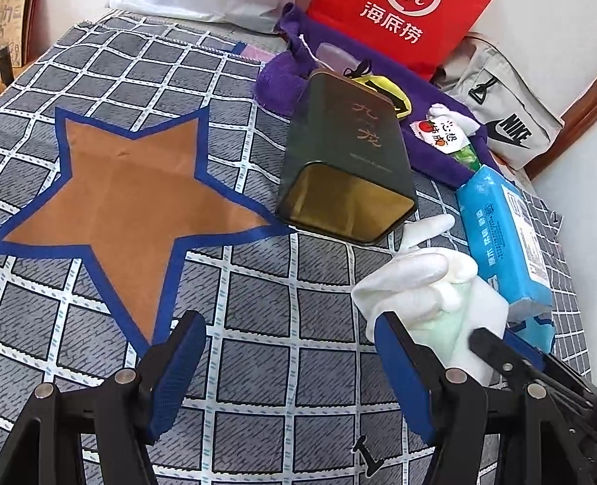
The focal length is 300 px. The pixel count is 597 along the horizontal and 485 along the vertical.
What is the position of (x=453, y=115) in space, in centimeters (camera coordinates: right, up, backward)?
(22.6, 18.2, -36.7)

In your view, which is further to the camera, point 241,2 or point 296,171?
point 241,2

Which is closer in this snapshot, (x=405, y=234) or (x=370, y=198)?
(x=370, y=198)

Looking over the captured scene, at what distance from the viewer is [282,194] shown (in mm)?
189

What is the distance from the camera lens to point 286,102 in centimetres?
24.4

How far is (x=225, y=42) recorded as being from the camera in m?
0.28

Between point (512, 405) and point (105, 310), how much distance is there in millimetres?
173

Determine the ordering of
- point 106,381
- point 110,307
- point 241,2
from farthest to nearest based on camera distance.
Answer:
point 241,2 → point 110,307 → point 106,381

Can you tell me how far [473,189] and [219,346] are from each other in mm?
299

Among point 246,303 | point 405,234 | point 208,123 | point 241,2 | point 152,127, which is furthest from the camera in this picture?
point 241,2

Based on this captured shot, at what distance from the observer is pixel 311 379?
0.513 ft

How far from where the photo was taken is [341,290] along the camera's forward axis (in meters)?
0.19

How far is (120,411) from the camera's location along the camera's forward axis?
2.22 inches

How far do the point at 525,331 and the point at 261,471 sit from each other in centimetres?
31.6

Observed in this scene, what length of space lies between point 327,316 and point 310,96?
0.15 meters

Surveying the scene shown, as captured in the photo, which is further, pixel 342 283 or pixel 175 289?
pixel 342 283

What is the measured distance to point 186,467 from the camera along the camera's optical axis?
0.11 meters

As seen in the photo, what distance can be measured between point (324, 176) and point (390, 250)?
0.330 feet

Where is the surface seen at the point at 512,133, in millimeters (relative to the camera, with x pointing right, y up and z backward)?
(411, 205, -441)

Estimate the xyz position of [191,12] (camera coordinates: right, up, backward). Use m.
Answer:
(-0.128, 0.281, -0.270)

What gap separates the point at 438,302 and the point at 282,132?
0.598ft

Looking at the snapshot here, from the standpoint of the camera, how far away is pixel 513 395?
6.4 cm

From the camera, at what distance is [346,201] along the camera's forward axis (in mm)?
181
